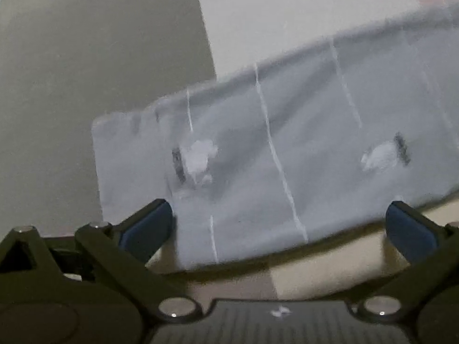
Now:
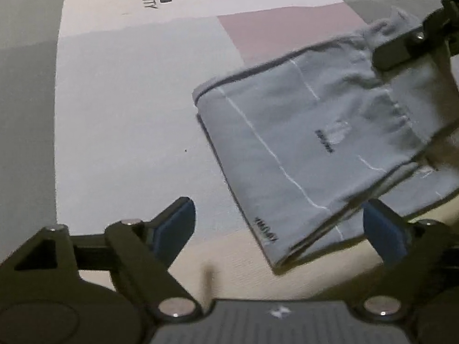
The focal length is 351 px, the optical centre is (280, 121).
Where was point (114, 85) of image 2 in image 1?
[272, 0]
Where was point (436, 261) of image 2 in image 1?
on the gripper
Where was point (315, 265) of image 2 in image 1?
out of view
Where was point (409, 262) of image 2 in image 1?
on the gripper
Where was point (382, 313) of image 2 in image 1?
on the gripper
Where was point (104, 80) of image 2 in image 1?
out of view
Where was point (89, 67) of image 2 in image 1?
out of view
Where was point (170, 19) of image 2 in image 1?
out of view
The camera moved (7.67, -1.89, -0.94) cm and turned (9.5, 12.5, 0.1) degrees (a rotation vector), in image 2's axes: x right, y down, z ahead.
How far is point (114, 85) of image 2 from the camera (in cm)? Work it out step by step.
Match in image 1: (272, 0)
Lens distortion: too large to triangulate
Depth ≈ 27.1 cm
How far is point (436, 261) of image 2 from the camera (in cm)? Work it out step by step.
Match in image 1: it moves with the camera, so can't triangulate
Depth ≈ 7.1 cm
